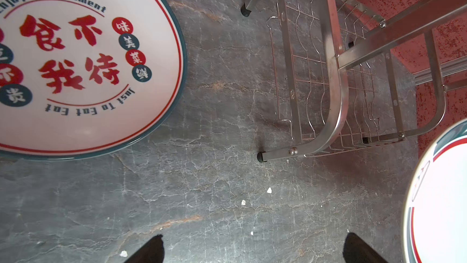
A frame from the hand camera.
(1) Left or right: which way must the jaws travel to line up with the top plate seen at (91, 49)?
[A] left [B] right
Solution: A
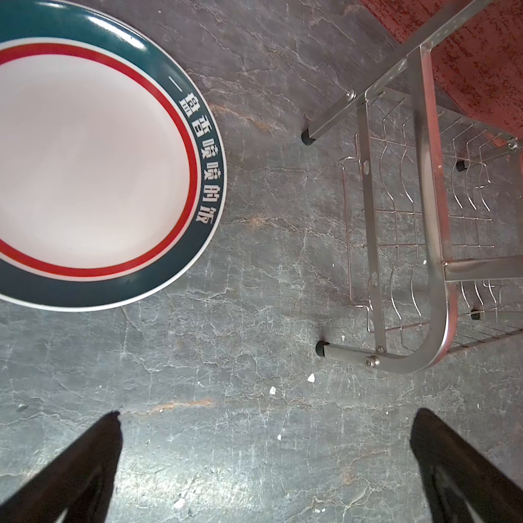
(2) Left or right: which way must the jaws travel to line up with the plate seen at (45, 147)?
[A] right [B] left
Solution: B
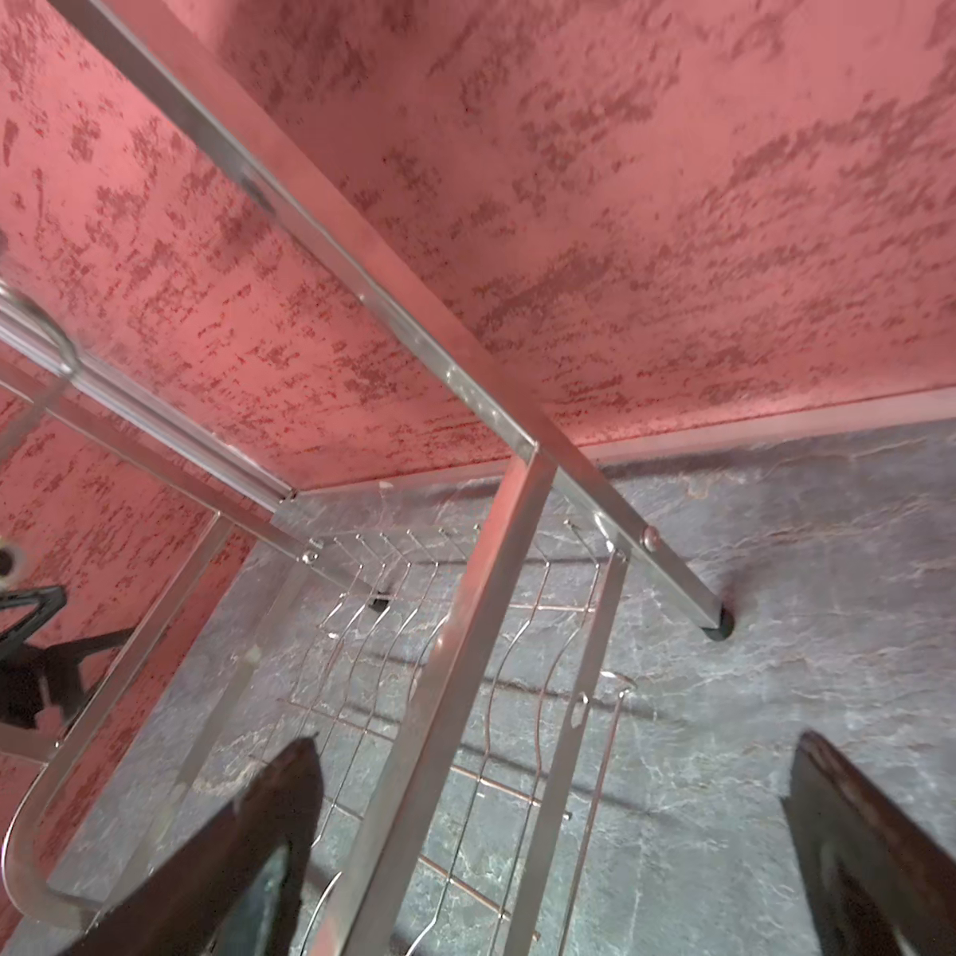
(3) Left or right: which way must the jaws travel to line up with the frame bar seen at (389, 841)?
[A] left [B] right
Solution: A
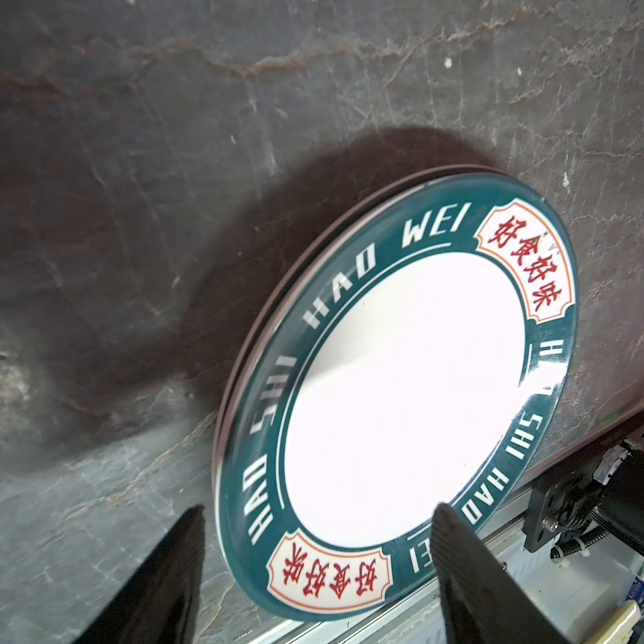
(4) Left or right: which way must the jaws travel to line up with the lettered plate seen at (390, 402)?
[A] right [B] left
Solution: A
